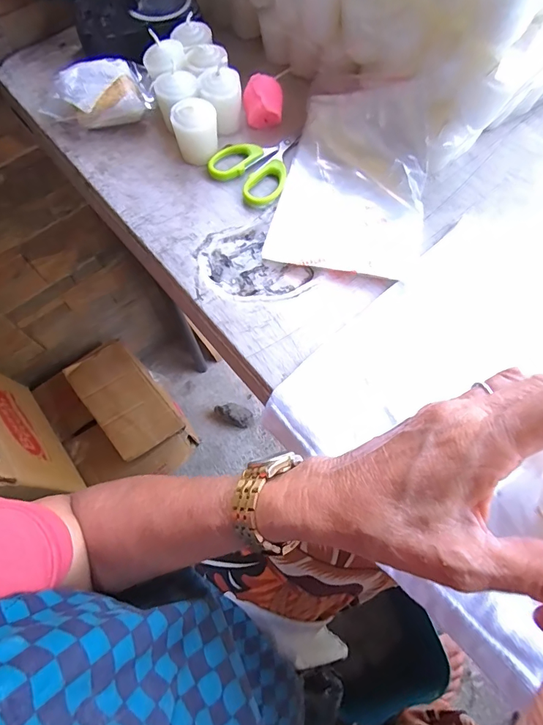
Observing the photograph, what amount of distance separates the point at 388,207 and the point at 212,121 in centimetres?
16.5

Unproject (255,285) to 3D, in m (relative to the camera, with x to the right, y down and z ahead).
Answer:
(-0.013, -0.062, 0.339)

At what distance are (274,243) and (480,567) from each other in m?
0.26

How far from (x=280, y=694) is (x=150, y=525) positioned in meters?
0.22

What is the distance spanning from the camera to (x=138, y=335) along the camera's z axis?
1.02m

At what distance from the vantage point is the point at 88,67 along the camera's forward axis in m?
0.38

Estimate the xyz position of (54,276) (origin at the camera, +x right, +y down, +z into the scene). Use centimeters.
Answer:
(-37.9, -15.0, 72.6)

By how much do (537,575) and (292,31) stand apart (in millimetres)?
455

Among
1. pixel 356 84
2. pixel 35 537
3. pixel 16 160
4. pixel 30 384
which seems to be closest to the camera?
pixel 35 537

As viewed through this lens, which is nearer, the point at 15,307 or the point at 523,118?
the point at 523,118

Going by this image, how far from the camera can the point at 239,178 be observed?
366 mm

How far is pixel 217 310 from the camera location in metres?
0.33

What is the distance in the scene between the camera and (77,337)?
35.07 inches

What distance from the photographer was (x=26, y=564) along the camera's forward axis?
0.22m

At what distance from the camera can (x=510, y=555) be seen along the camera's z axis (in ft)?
0.51

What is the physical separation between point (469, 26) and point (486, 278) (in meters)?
0.17

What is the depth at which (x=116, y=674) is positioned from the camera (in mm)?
189

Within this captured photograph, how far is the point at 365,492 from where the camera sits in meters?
0.18

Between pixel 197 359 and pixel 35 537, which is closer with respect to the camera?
pixel 35 537

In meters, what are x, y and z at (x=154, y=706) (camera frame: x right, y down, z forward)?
(-0.055, 0.160, 0.194)

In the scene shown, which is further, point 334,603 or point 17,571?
point 334,603

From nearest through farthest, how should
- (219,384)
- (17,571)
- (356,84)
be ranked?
(17,571) < (356,84) < (219,384)

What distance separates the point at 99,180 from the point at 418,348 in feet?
1.04
